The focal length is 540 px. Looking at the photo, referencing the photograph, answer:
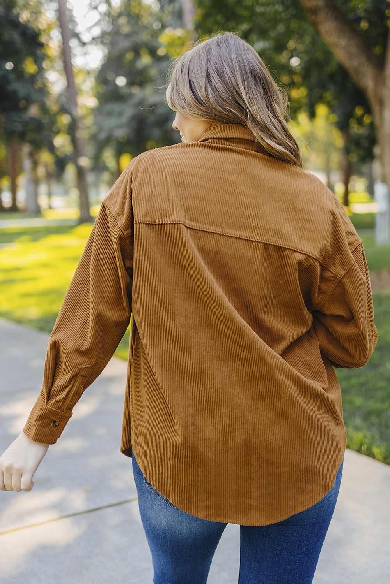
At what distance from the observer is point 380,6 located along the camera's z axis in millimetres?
9594

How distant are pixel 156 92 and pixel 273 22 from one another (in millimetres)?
15448

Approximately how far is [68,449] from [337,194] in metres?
40.7

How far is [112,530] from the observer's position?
8.70ft

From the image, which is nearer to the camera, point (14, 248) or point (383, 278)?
point (383, 278)

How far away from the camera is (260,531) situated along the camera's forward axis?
1.21m

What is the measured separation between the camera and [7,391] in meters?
4.46

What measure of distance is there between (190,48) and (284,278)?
625 mm

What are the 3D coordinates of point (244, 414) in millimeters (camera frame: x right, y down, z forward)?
(101, 252, 1104)

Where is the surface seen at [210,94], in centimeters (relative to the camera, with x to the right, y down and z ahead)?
(3, -43, 117)

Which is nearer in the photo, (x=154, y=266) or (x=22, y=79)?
(x=154, y=266)

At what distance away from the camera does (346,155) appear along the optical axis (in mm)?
23391

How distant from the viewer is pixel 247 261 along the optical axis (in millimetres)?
1111

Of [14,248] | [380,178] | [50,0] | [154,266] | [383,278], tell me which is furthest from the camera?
[50,0]

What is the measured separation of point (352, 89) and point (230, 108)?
48.8 ft

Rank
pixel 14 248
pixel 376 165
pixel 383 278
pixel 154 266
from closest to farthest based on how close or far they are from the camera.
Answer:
pixel 154 266, pixel 383 278, pixel 14 248, pixel 376 165

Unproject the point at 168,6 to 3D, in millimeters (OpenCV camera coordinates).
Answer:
(-1152, -12630, 23766)

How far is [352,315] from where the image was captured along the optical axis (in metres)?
1.22

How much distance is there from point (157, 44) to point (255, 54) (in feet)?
91.2

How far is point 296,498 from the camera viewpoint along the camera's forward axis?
1146 millimetres

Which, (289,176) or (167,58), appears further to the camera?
(167,58)

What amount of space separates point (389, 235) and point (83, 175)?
14.9 metres

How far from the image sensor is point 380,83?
7.81m
